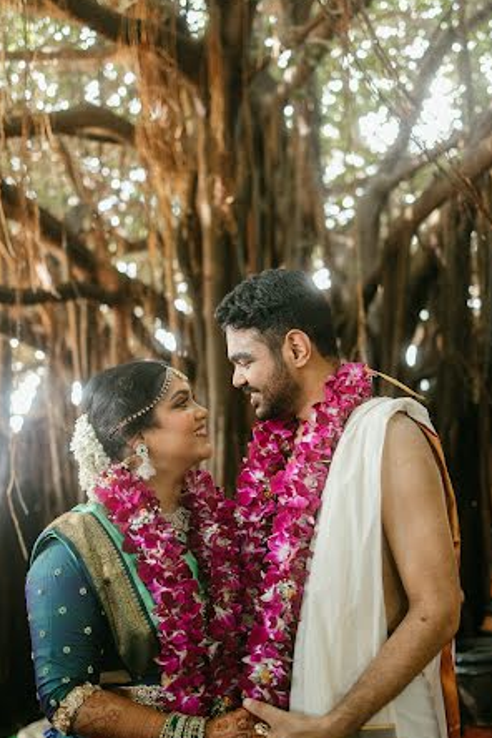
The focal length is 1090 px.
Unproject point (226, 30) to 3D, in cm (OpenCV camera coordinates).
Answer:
(-8, -136, 437)

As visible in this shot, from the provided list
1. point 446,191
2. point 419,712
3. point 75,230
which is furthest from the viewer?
point 75,230

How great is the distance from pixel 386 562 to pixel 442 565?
0.38 feet

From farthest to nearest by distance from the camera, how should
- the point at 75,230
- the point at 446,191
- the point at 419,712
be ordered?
the point at 75,230
the point at 446,191
the point at 419,712

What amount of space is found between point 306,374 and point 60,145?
3.02 m

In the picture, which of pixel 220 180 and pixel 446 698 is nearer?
pixel 446 698

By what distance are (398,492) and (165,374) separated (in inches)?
22.3

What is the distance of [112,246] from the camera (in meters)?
5.47

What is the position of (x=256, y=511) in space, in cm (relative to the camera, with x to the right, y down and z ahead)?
(2, 29, 220)

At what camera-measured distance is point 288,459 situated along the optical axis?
7.16 ft

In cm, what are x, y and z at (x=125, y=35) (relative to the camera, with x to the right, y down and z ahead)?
(-44, -122, 400)

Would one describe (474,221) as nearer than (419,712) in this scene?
No

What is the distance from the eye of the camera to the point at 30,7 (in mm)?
3689

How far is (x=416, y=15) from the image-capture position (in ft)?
19.7

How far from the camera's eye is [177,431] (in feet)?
6.95

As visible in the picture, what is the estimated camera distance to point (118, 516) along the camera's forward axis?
6.73 ft

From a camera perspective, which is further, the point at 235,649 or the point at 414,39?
the point at 414,39

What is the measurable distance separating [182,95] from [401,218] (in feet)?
3.45

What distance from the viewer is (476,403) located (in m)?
4.75

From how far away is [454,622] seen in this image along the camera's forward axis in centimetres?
179

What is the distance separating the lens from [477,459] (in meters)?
4.86

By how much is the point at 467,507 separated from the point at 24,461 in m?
2.66

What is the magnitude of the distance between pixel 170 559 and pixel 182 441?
0.23m
